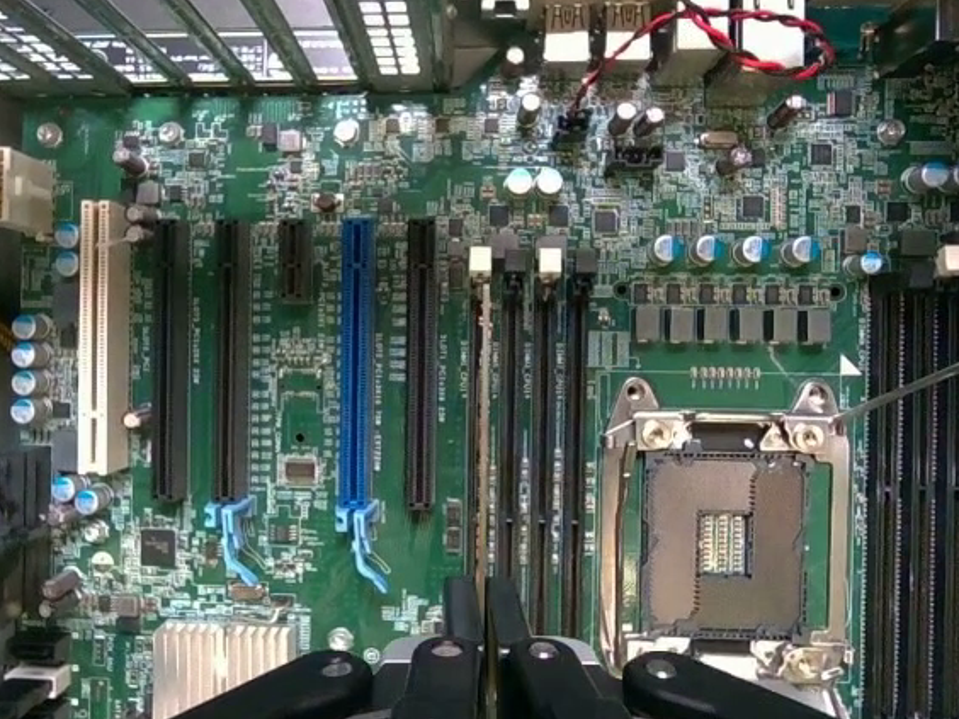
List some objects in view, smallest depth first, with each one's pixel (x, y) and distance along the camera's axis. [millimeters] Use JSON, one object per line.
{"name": "cylindrical capacitor", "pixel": [791, 107], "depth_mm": 199}
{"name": "cylindrical capacitor", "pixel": [934, 175], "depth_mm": 200}
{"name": "cylindrical capacitor", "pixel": [738, 158], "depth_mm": 200}
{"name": "cylindrical capacitor", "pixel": [650, 119], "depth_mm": 202}
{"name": "cylindrical capacitor", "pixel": [624, 114], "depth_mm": 202}
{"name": "cylindrical capacitor", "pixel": [796, 252], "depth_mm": 203}
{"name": "cylindrical capacitor", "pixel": [529, 106], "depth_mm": 203}
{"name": "cylindrical capacitor", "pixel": [750, 250], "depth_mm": 203}
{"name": "cylindrical capacitor", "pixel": [703, 250], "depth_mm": 204}
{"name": "blue expansion slot", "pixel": [356, 510], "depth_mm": 206}
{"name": "white expansion slot", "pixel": [104, 339], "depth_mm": 209}
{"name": "black memory slot", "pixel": [233, 238], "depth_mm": 209}
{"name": "black expansion slot", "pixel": [422, 277], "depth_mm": 209}
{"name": "cylindrical capacitor", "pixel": [94, 498], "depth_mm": 214}
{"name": "cylindrical capacitor", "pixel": [133, 164], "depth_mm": 215}
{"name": "cylindrical capacitor", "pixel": [24, 354], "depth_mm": 215}
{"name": "cylindrical capacitor", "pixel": [24, 412], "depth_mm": 215}
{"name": "cylindrical capacitor", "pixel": [24, 327], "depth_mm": 216}
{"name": "black memory slot", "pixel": [170, 334], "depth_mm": 216}
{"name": "cylindrical capacitor", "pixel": [67, 580], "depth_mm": 217}

